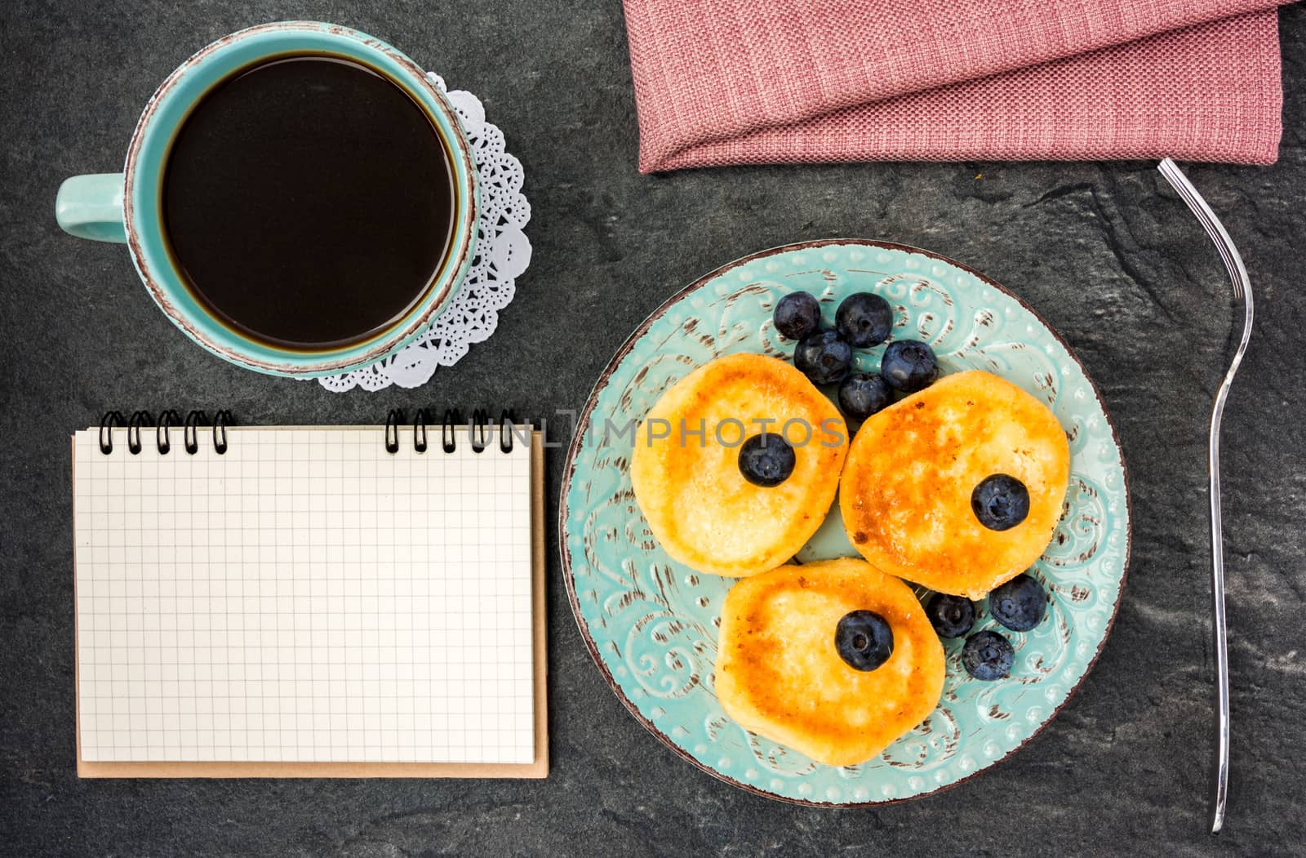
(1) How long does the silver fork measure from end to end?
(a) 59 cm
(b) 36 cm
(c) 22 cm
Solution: (c)
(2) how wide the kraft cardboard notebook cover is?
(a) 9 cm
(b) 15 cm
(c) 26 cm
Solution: (b)
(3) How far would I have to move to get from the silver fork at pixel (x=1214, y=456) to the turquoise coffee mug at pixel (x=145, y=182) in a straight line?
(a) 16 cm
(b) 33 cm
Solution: (b)
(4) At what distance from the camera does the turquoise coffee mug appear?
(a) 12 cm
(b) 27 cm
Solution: (b)
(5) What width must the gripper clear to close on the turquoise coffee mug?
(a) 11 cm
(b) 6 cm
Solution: (a)
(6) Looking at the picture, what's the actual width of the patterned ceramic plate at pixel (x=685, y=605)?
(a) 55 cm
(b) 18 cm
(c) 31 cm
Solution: (b)
